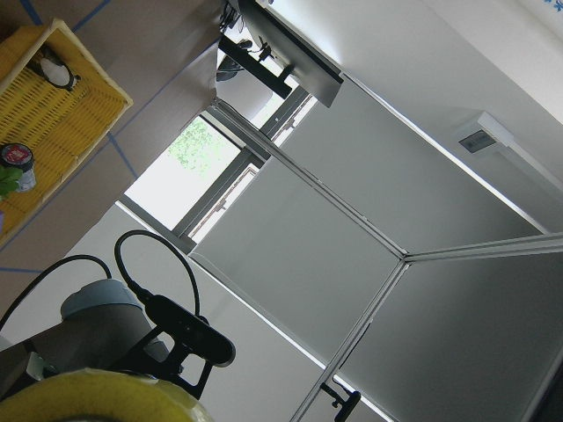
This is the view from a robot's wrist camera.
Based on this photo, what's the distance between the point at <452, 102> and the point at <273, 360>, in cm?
205.4 centimetres

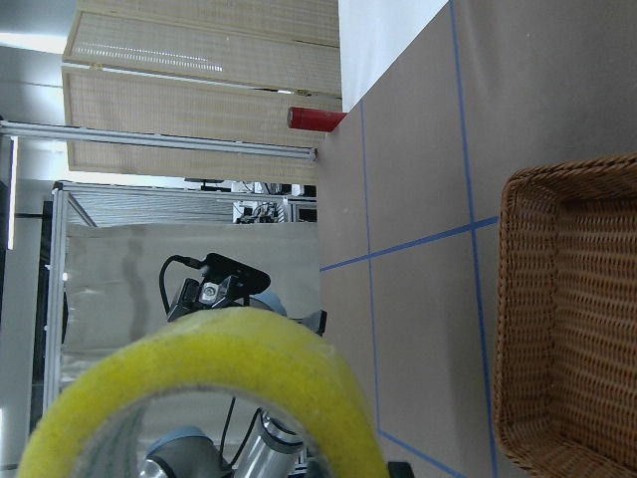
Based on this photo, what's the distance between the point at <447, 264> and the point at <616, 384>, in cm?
34.6 centimetres

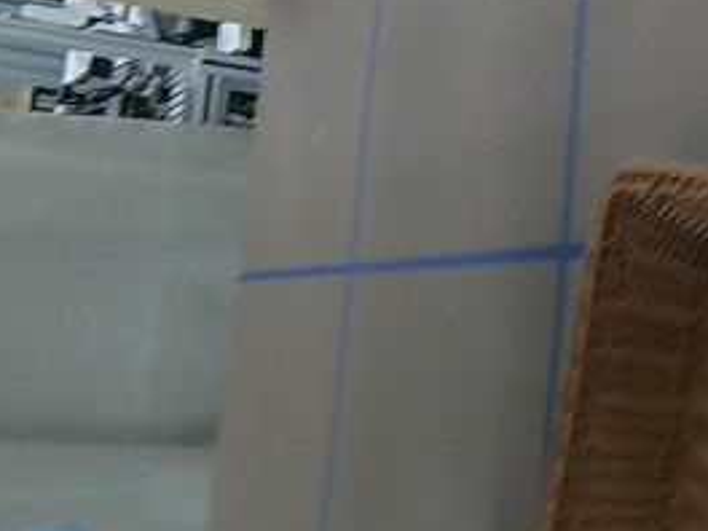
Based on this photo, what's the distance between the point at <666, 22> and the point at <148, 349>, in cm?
149.8 centimetres

